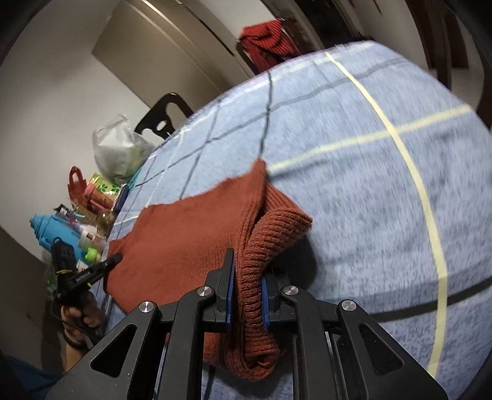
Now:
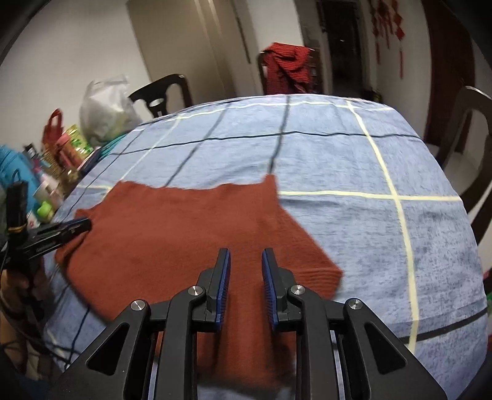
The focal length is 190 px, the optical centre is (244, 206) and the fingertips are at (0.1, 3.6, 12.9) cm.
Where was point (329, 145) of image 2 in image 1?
[314, 103]
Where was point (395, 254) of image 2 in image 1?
[404, 196]
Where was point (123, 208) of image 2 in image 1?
[149, 230]
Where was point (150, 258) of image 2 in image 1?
[171, 266]
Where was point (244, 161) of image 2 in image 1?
[239, 151]
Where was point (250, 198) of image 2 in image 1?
[243, 187]
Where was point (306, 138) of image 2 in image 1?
[291, 106]
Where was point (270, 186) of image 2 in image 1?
[258, 170]
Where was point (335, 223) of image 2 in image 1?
[327, 182]
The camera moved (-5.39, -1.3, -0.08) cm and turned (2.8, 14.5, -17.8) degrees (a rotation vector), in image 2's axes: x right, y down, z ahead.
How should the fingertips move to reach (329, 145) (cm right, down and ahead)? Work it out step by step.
In image 1: (314, 103)
Lens distortion: too large to triangulate
Depth by eye ≈ 26.7 cm
Right of the camera ≈ 13.5 cm
Down from the camera ≈ -9.8 cm
Offset = (right, down, depth) - fingertips = (13.5, -9.8, 26.7) - (0.1, 3.6, 12.9) = (13.4, -13.4, 13.8) cm
Would closing now pinch that exact spot? no
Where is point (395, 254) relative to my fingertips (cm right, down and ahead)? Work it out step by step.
In image 1: (404, 196)
Lens distortion: too large to triangulate
Depth by eye ≈ 12.9 cm
Right of the camera ≈ 13.9 cm
Down from the camera ≈ 4.4 cm
Offset = (right, down, depth) - fingertips = (13.9, 4.4, 12.9) - (0.1, 3.6, 12.9) = (13.8, 0.8, 0.0) cm
Would closing now pinch that exact spot? no
